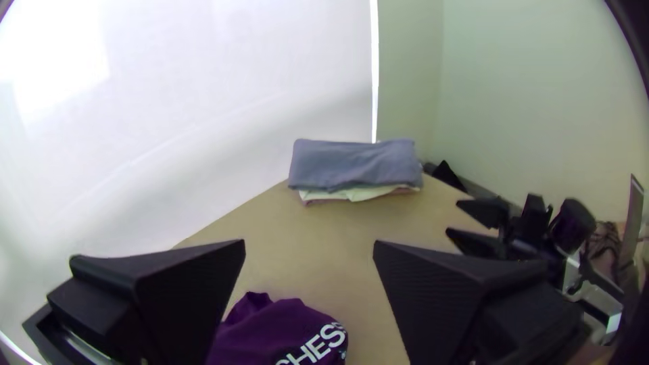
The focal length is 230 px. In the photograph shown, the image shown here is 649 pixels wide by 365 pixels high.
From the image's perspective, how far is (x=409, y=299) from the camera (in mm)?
75

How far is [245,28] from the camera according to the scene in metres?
0.461

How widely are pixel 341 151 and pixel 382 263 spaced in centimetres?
47.3

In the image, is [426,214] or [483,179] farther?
[483,179]

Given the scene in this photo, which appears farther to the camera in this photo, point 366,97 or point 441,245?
point 366,97

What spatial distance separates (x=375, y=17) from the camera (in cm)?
71.0

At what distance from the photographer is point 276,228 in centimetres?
51.2

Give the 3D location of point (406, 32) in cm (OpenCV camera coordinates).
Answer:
(48.7, -76.6, 89.2)

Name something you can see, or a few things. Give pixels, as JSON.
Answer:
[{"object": "t-shirt", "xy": [277, 338]}]

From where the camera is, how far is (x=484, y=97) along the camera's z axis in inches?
48.69

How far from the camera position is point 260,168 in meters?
0.696

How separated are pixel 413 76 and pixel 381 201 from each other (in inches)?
37.21

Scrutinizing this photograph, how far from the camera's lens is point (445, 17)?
111.7cm

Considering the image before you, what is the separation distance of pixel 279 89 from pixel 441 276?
650 millimetres

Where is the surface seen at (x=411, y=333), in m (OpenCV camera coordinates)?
(0.040, 0.056, 0.070)

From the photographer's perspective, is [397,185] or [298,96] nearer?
[397,185]

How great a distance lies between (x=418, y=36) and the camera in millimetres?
985

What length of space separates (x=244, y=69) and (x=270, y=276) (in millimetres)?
483
